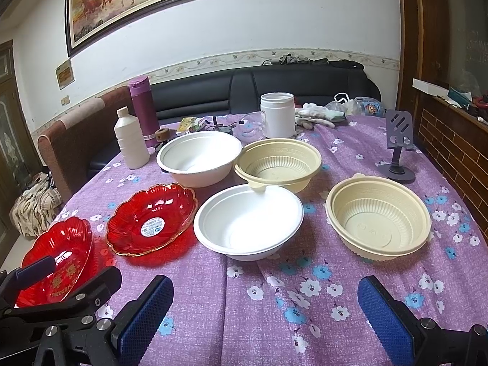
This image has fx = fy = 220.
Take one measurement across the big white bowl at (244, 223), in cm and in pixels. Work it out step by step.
Actual size: about 12.6 cm
Edges: (194, 220), (300, 225)
Size in pixels = sqrt((300 - 194)^2 + (225 - 220)^2) = 106 px
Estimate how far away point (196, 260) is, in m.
0.274
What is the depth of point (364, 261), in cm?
25.5
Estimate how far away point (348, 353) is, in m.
0.171
